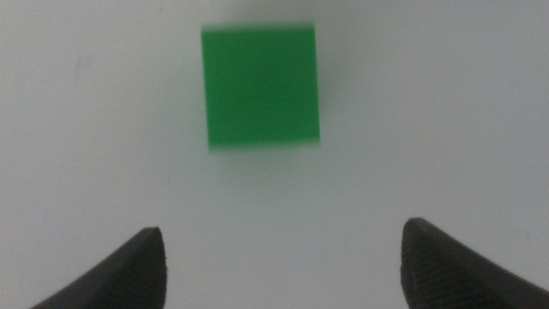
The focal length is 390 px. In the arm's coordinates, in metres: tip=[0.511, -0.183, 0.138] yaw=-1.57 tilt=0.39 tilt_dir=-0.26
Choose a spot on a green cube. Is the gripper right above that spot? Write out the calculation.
Green cube: at (261, 86)
Going straight down, the gripper lands at: (266, 204)
Error right in the image ~ -0.004 m
Error up in the image ~ 0.058 m
Image right, in the arm's axes = (cos(yaw), sin(yaw)) = (cos(-1.57), sin(-1.57)) = (0.001, -1.000)
Image up, in the arm's axes = (-sin(yaw), cos(yaw)) = (1.000, 0.001)
Move = error right * image right + error up * image up = -0.004 * (0.001, -1.000) + 0.058 * (1.000, 0.001) = (0.058, 0.004) m
New position = tip + move = (0.511, -0.183) + (0.058, 0.004) = (0.569, -0.179) m
Distance to move = sqrt(0.058**2 + 0.004**2) = 0.058 m
Lined up (within 0.02 m)? 0.058 >= 0.02, so no
